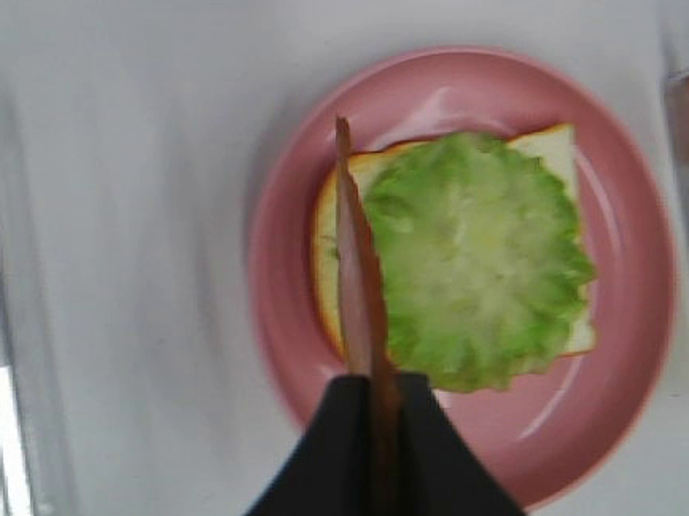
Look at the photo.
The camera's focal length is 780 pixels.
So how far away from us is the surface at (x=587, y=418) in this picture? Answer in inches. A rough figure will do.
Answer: 15 inches
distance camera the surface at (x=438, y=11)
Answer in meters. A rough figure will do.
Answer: 0.38 meters
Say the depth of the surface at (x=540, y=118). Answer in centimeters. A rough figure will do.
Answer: 38 centimeters
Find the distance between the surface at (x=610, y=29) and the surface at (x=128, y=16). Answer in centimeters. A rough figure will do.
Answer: 24 centimeters
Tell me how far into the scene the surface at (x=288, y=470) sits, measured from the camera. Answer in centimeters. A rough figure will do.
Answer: 9 centimeters
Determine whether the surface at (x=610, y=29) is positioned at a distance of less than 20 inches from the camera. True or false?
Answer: true
